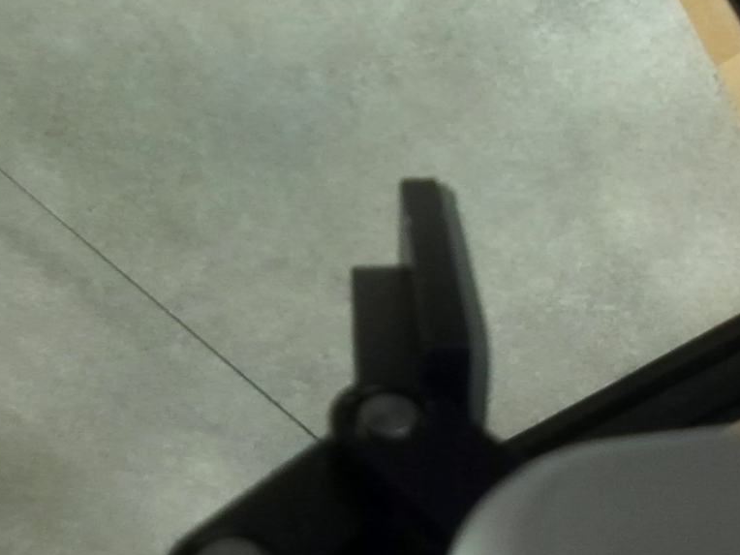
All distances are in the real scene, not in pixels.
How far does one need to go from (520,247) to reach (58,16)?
137 millimetres

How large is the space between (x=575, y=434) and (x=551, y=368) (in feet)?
0.080

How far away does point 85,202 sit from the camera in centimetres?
27.6

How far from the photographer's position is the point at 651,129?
0.271 meters

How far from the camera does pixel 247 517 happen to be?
10.3cm

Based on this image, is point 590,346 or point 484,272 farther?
point 590,346

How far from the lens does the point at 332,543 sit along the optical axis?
10.1cm

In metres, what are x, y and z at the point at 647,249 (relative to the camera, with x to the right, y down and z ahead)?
(0.078, -0.008, 0.296)

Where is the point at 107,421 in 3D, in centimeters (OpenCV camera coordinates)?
(-8.2, 4.4, 32.9)

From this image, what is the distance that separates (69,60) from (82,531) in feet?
0.592

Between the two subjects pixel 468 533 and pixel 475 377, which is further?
pixel 475 377

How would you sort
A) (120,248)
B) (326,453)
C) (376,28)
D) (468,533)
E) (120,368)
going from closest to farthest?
1. (468,533)
2. (326,453)
3. (376,28)
4. (120,248)
5. (120,368)

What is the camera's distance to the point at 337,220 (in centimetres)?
28.4

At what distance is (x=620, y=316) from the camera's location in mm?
312

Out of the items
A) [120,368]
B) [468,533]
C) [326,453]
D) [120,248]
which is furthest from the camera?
[120,368]

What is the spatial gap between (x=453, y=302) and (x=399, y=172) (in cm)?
16.1

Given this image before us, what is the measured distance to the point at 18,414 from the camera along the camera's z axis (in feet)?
1.065

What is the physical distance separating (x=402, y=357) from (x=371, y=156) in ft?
0.517

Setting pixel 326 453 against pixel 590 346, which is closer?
pixel 326 453

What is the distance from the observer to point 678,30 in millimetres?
253

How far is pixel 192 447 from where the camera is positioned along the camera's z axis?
338mm

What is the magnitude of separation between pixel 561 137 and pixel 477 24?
0.132 ft

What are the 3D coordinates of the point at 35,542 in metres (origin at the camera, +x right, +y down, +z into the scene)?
(-0.115, 0.090, 0.365)
